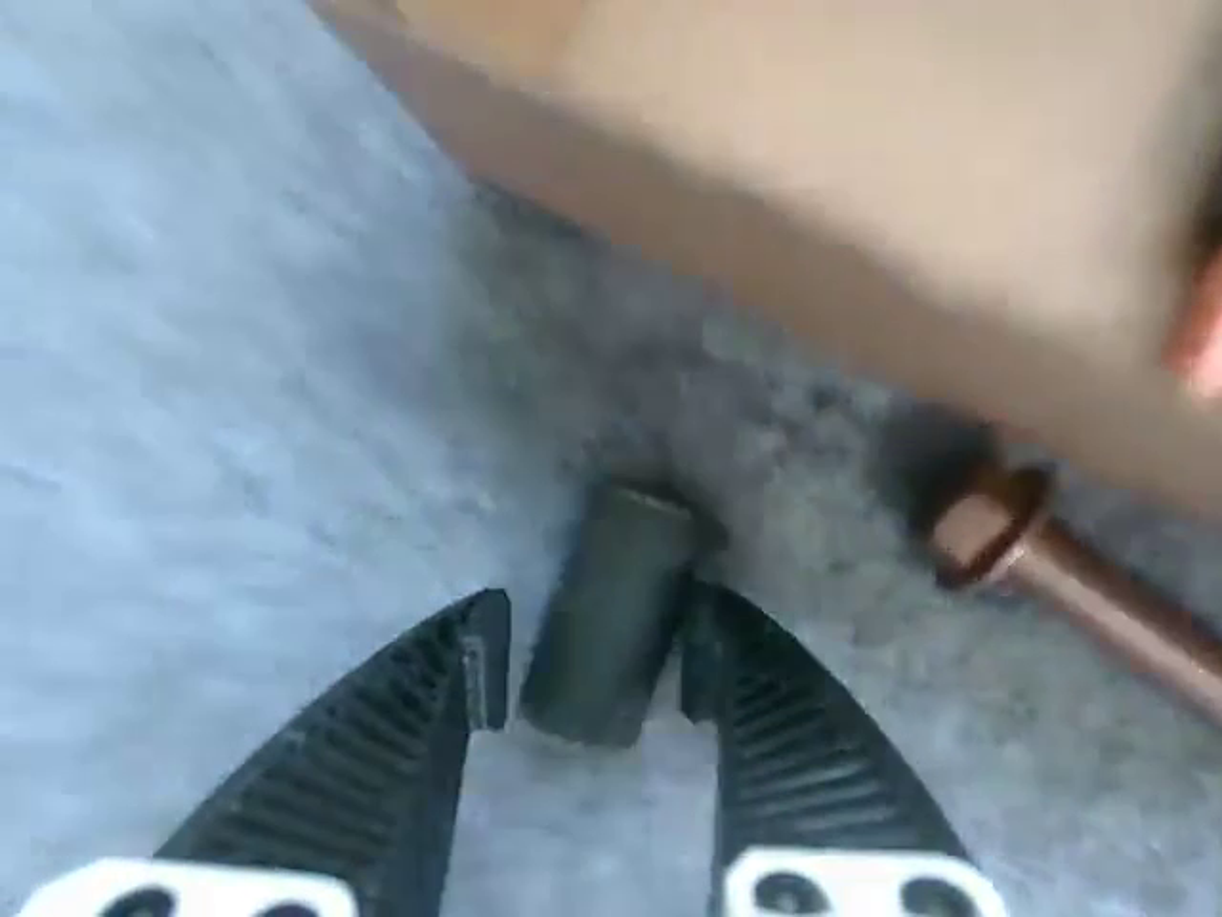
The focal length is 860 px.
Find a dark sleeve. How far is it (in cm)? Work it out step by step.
Location: (615, 564)
Endpoints: (567, 740), (659, 493)
Size in pixels = √((659 - 567)² + (740 - 493)²) = 264 px
True size ≈ 3.8 cm
Distance = focal length · true size / size in pixels = 860 · 3.8 / 264 = 12.4 cm
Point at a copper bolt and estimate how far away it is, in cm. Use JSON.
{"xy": [1039, 556], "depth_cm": 11.8}
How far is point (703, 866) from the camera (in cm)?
12.9
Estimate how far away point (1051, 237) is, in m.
0.12
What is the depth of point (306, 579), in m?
0.14
